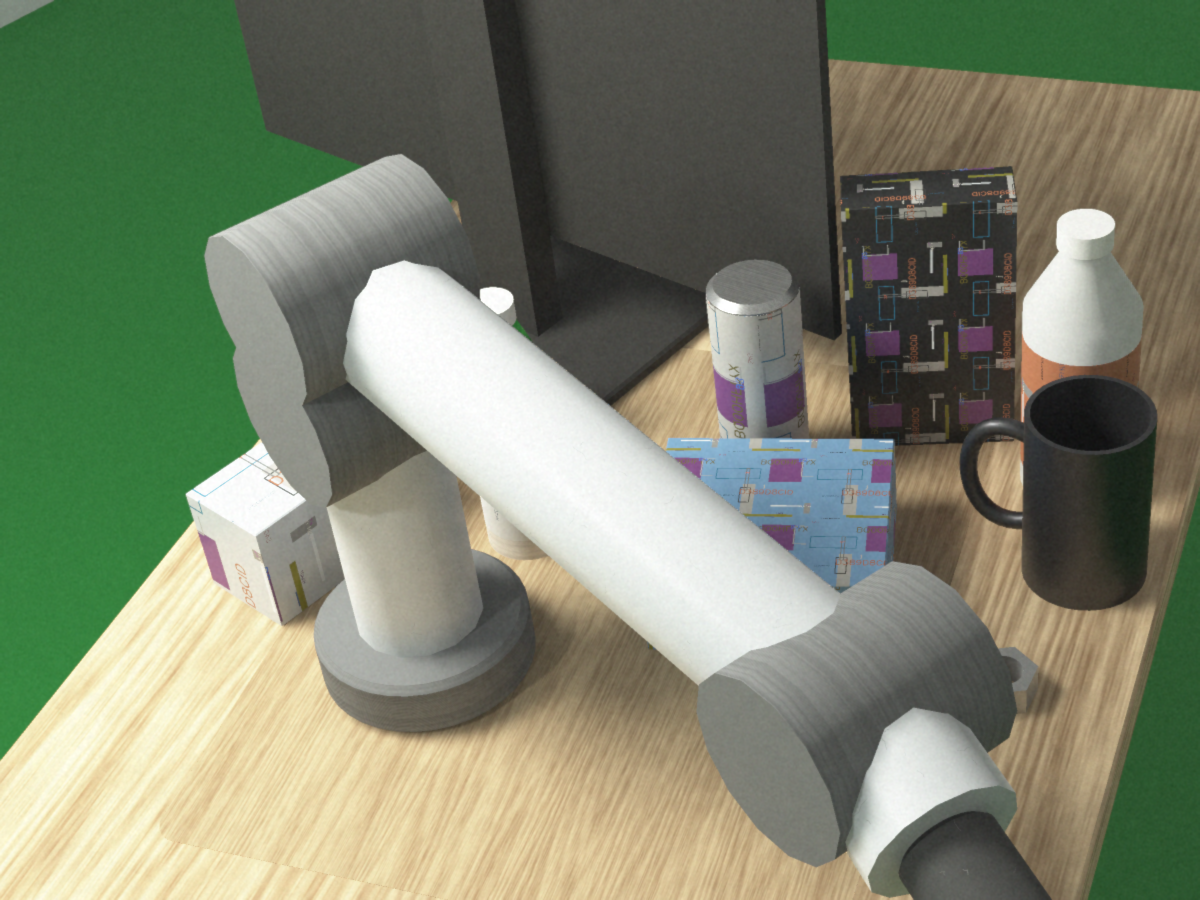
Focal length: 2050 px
The monitor near <583, 148> appears at a camera distance of 126.1 centimeters.
The photo places the can near <758, 351> at a depth of 115.5 centimeters.
The camera is separated from the mug near <1077, 490> by 106.2 centimeters.
Between the box near <930, 302> and the spot at pixel <163, 424>, the nearer to the camera turns out to be the box near <930, 302>.
The z-distance from the camera to the spot at pixel <783, 512> is 112.6 centimeters.
